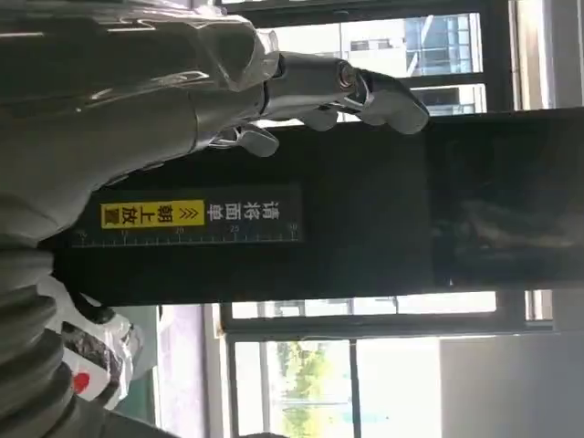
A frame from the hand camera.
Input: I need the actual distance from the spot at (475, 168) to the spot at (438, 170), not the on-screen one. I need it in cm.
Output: 3.1 cm
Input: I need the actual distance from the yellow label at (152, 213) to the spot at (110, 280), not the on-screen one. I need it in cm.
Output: 7.0 cm
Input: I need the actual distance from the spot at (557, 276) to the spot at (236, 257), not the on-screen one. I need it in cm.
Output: 26.9 cm
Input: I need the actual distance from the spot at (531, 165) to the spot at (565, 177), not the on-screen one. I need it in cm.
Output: 2.9 cm
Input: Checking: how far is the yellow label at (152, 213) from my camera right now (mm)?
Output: 354 mm
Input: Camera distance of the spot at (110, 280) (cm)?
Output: 35.9 cm
